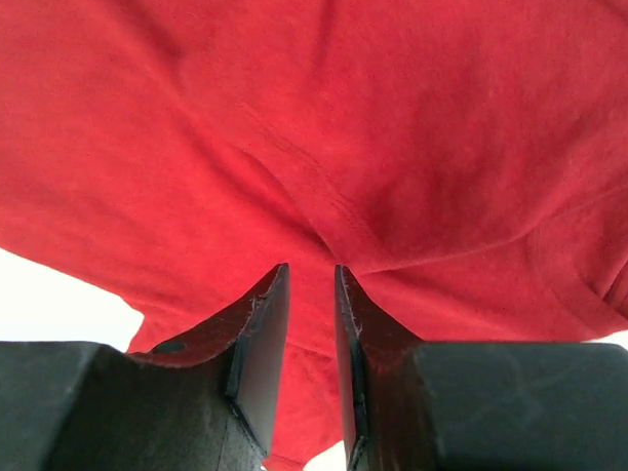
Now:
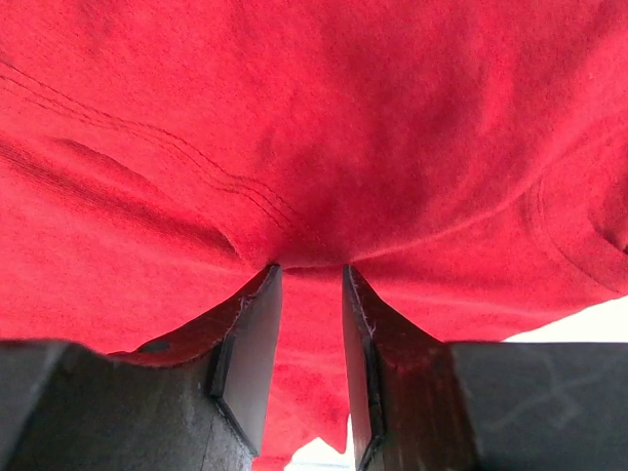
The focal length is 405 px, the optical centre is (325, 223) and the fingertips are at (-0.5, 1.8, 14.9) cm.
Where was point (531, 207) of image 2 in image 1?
[532, 251]
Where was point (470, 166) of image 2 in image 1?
[491, 209]
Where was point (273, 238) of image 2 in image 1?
[349, 240]
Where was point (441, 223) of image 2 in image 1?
[469, 245]
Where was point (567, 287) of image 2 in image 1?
[557, 323]
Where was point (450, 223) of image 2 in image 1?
[475, 246]
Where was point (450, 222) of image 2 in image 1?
[475, 245]
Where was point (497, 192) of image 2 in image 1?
[509, 230]
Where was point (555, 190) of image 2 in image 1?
[550, 240]
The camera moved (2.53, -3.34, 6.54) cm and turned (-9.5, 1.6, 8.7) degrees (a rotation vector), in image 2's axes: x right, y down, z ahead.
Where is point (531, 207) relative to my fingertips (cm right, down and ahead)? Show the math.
Match in image 1: (532, 251)
Lens distortion: small
Without the rotation = (532, 251) rotated by (9.5, -1.6, -8.7) degrees = (516, 153)
Shift in y = 153 - 207 = -54 px
Pixels from centre = 153 - 223 = -70 px
Depth = (focal length * move down - pixels from centre * move ahead) / shift = (405 * (-3.34) - (-70) * 6.54) / (-54) = (-1352.7 - (-457.8)) / (-54) = -894.9 / (-54) = 16.6 cm
Right of the camera = (x - centre x) * depth / focal length = (531 - 325) * 16.6 / 405 = 8.4 cm
Down from the camera = (y - centre y) * depth / focal length = (207 - 223) * 16.6 / 405 = -0.7 cm
From the fingertips = (right, down, depth) - fingertips = (8.4, -0.7, 16.6) - (-0.5, 1.8, 14.9) = (8.9, -2.5, 1.7) cm
Between the fingers? no
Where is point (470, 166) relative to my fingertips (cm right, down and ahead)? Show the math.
Match in image 1: (491, 209)
Lens distortion: small
Without the rotation = (491, 209) rotated by (9.5, -1.6, -8.7) degrees = (473, 117)
Shift in y = 117 - 166 = -49 px
Pixels from centre = 117 - 223 = -106 px
Depth = (focal length * move down - pixels from centre * move ahead) / shift = (405 * (-3.34) - (-106) * 6.54) / (-49) = (-1352.7 - (-693.24)) / (-49) = -659.46 / (-49) = 13.5 cm
Right of the camera = (x - centre x) * depth / focal length = (470 - 325) * 13.5 / 405 = 4.8 cm
Down from the camera = (y - centre y) * depth / focal length = (166 - 223) * 13.5 / 405 = -1.9 cm
From the fingertips = (right, down, depth) - fingertips = (4.8, -1.9, 13.5) - (-0.5, 1.8, 14.9) = (5.3, -3.7, -1.4) cm
Between the fingers? no
